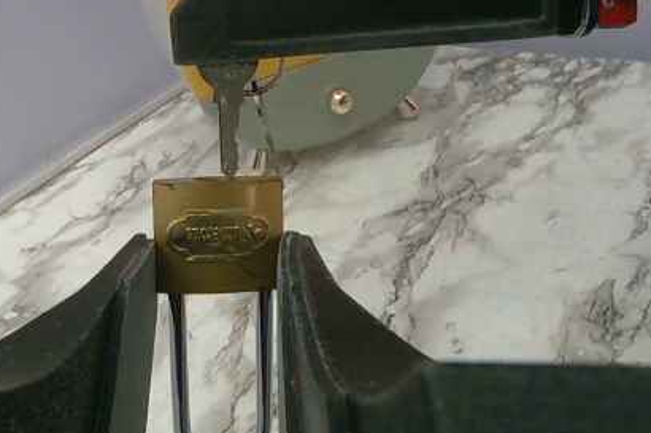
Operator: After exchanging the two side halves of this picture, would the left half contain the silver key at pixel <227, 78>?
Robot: No.
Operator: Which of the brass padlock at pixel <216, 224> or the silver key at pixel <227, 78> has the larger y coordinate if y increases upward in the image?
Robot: The silver key.
